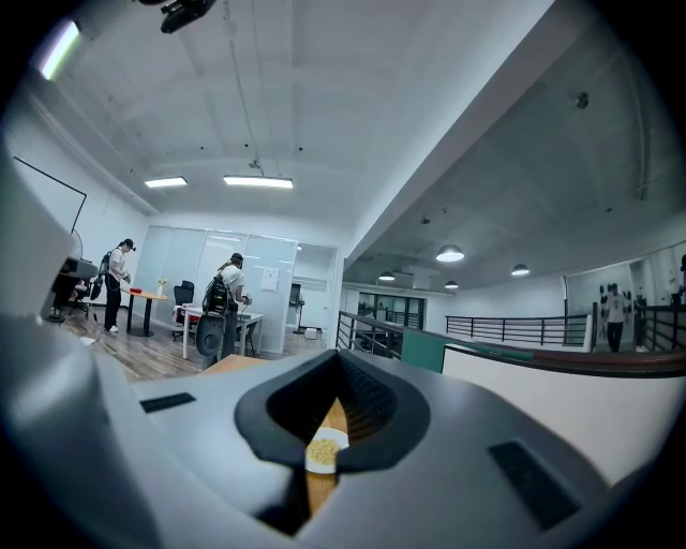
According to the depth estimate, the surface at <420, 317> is five hundred thirteen centimetres from the camera.
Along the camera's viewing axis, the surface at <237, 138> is two hundred twenty-one centimetres out.
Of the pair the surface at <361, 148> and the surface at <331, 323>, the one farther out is the surface at <331, 323>.
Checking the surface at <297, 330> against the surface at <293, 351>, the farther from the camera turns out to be the surface at <297, 330>.
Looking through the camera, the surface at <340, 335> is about three hundred forty-six centimetres away.
